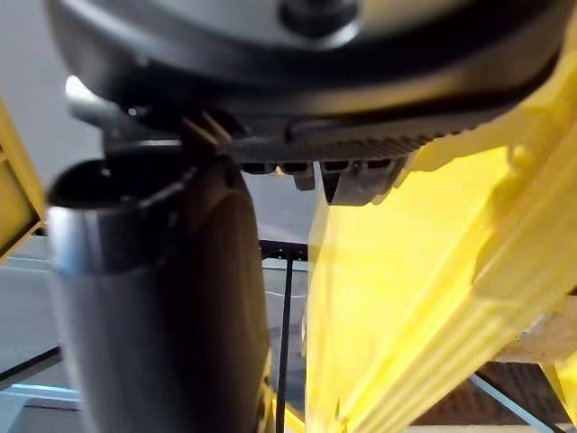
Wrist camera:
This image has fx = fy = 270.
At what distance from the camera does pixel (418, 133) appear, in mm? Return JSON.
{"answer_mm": 61}
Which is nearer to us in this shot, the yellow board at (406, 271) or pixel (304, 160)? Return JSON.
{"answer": "pixel (304, 160)"}
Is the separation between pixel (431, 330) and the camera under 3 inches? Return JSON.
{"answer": false}
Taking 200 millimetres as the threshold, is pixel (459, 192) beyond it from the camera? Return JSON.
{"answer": false}
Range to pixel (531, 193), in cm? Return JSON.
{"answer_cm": 7.5}
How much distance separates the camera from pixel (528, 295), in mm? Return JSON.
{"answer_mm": 93}
